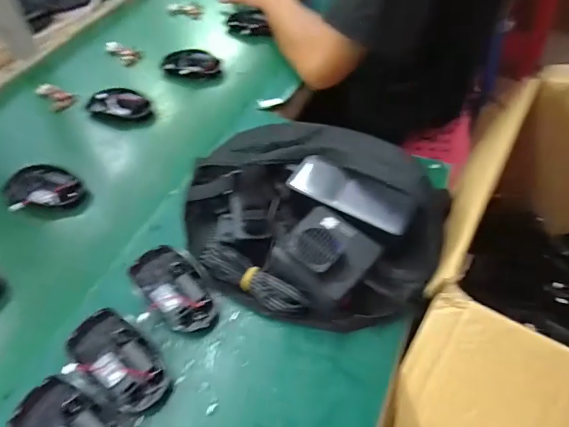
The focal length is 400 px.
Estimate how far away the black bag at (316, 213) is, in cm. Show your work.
Edge pixels: (183, 218), (444, 218)
Actual size ≈ 27.5 cm
Apparent size = 444 - 183 = 261 px
Distance = focal length * actual size / apparent size = 400 * 27.5 / 261 = 42.1 cm
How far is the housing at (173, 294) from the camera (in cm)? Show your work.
Edge pixels: (147, 251), (206, 331)
Actual size ≈ 9.9 cm
Apparent size = sqrt((206 - 147)^2 + (331 - 251)^2) = 99 px
Distance = focal length * actual size / apparent size = 400 * 9.9 / 99 = 40.0 cm
